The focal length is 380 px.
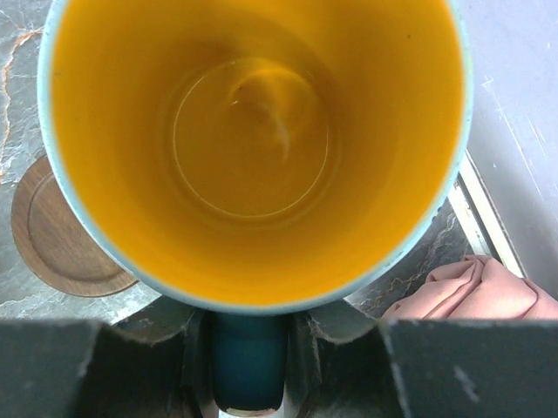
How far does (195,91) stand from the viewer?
14.0 cm

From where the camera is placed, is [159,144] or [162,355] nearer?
[162,355]

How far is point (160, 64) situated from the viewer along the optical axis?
111mm

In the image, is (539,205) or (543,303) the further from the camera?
(539,205)

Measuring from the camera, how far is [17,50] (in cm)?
20.5

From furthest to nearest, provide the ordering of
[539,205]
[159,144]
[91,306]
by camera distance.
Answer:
[539,205] → [91,306] → [159,144]

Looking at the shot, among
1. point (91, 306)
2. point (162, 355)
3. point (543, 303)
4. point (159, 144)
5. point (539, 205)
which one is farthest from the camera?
point (539, 205)

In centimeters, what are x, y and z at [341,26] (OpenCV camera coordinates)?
(1.7, -5.1, 10.6)

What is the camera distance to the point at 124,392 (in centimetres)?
3.7

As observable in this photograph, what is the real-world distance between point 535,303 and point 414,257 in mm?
63

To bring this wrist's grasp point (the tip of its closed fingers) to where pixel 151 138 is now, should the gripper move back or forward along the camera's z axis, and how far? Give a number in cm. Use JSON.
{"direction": "back", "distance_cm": 2.9}

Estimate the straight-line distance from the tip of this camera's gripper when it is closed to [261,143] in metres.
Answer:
0.043

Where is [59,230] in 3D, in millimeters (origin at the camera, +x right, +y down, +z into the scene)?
(-126, 12, 208)

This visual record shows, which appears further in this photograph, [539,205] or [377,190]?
[539,205]

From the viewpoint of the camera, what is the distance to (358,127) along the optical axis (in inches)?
4.89

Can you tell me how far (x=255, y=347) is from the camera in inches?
3.80

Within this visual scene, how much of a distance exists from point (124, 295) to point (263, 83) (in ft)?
0.501

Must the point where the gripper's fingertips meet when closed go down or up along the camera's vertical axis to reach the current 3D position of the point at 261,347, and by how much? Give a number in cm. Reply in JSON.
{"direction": "down", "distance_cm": 1.9}

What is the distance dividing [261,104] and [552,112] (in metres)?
0.153

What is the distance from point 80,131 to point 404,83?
0.253 feet

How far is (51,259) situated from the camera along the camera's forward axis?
209 millimetres

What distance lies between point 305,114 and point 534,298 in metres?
0.145

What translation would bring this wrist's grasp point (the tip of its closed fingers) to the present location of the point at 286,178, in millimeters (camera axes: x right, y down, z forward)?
(14, -29, 2)

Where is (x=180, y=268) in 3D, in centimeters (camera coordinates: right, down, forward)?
(-2.3, 1.4, 8.6)

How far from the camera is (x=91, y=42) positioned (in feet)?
0.253

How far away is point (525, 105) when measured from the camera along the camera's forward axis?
0.211 m

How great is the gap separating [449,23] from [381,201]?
43mm
